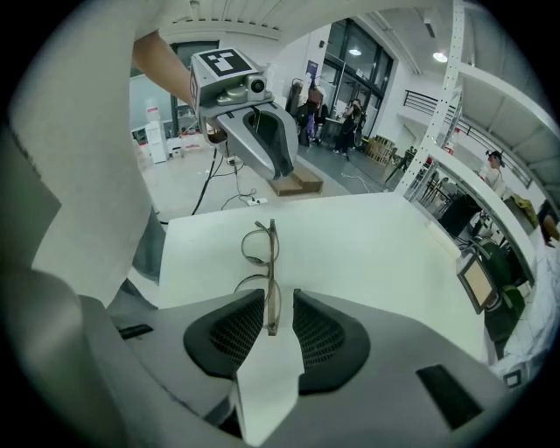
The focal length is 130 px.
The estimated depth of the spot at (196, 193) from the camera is 153cm.
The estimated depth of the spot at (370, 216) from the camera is 28cm.
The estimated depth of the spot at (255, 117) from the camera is 14cm.
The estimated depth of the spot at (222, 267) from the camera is 15cm.
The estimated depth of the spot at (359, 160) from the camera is 277cm.
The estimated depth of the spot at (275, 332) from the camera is 11cm.
